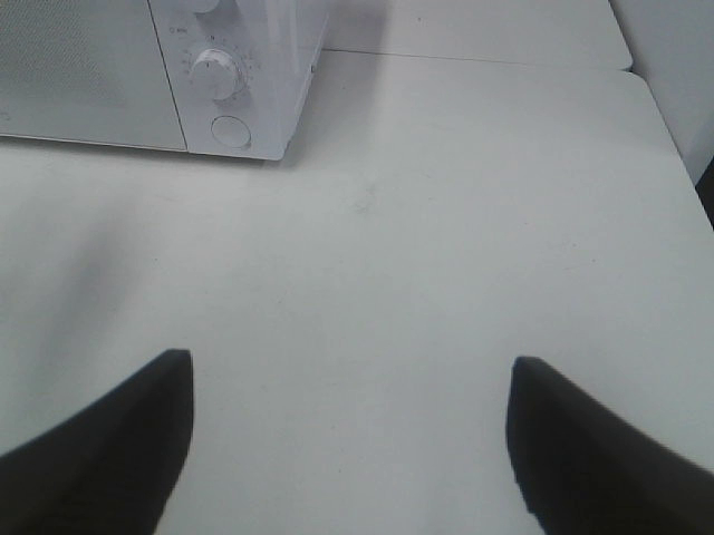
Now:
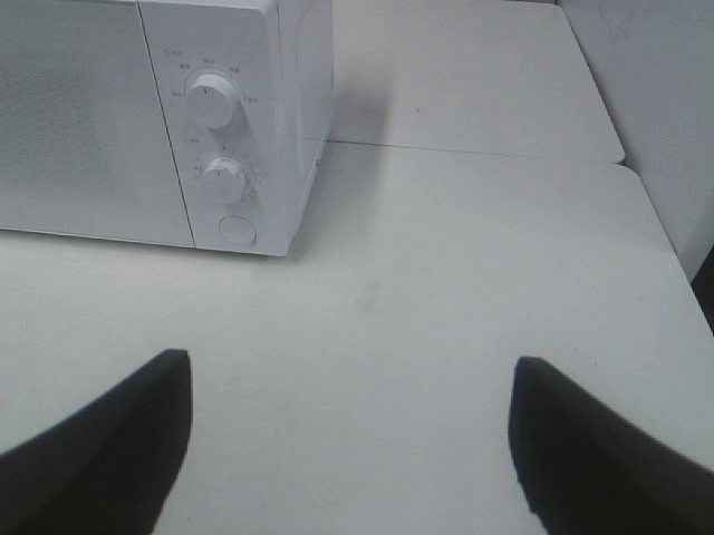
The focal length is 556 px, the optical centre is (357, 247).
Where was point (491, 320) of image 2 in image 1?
[490, 221]
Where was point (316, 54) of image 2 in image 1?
out of view
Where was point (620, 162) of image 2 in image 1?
[627, 68]
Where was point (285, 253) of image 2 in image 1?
[280, 157]
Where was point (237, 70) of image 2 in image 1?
out of view
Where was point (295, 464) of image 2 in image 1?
[292, 351]
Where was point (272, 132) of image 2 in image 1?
[263, 19]
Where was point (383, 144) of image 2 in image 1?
[382, 52]
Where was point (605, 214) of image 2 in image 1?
[610, 119]
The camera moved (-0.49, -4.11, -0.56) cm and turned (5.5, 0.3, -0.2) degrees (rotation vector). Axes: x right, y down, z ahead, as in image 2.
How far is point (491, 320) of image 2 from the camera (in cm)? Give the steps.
Same point in image 1: (490, 221)
Lens distortion: small
Corrected for the turn = (490, 221) rotated by (-5.5, -0.3, 0.2) degrees = (487, 275)
Disparity in y = 275 - 320 = -45 px
Pixels from centre = 275 - 247 = 28 px
Depth = (focal length · move down - pixels from centre · move ahead) / disparity = (556 · (-4.11) - 28 · (-0.56)) / (-45) = (-2285.16 - (-15.68)) / (-45) = -2269.48 / (-45) = 50.4 cm
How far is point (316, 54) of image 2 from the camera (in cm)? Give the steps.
Same point in image 1: out of view, so can't triangulate
Estimated depth ≈ 59.0 cm
